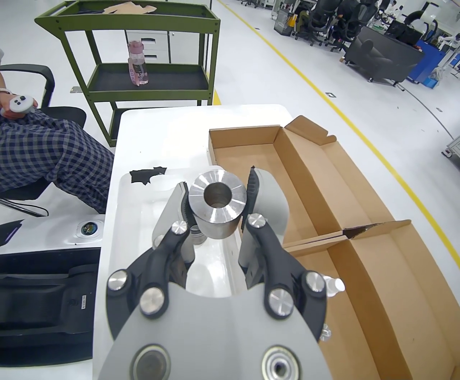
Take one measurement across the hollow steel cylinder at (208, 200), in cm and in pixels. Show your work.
True size: about 3.7 cm
Edges: (188, 193), (241, 213)
Size in the image = sqrt((241 - 188)^2 + (213 - 193)^2) = 57 px
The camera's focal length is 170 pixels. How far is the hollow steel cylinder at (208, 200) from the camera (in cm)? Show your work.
Distance = focal length * true size / size in the image = 170 * 3.7 / 57 = 11.0 cm
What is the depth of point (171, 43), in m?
1.697
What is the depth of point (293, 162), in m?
0.445
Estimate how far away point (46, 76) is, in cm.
62.3
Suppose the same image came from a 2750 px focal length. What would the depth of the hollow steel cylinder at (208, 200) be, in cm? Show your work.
Distance = focal length * true size / size in the image = 2750 * 3.7 / 57 = 178.5 cm
